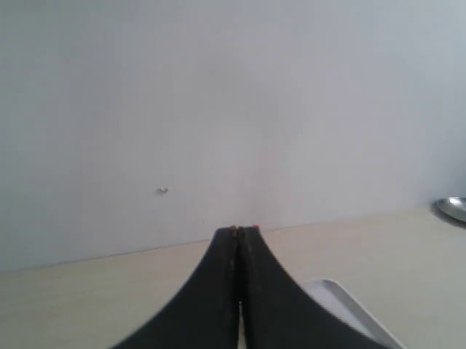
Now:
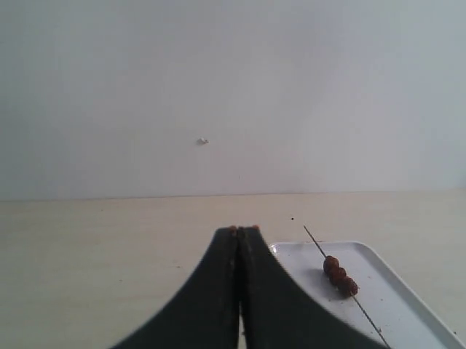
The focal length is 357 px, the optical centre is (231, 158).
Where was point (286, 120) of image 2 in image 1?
[245, 161]
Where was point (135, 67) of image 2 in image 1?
[86, 123]
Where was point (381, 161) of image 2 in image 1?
[342, 191]
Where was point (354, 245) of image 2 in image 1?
[323, 282]
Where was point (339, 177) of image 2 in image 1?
[303, 211]
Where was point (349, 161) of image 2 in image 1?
[311, 194]
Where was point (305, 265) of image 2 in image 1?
hidden
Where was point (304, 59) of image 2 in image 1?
[256, 102]
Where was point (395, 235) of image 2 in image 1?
[361, 266]
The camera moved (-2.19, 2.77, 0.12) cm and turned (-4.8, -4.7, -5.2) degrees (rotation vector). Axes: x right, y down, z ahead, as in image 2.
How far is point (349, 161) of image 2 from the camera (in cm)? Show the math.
In image 1: (311, 194)
Lens distortion: small
Corrected for the turn = (311, 194) rotated by (4.8, 4.7, 5.2) degrees = (339, 173)
Parallax in y = 173 − 161 = 12 px
Pixels from centre = 173 − 158 = 15 px
Depth = (focal length × move down − pixels from centre × move ahead) / parallax = (357 × 2.77 − 15 × 0.12) / 12 = (988.89 − 1.8) / 12 = 987.09 / 12 = 82.3 cm
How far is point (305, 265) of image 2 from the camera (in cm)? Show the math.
In image 1: hidden, so can't triangulate
Depth ≈ 57.9 cm
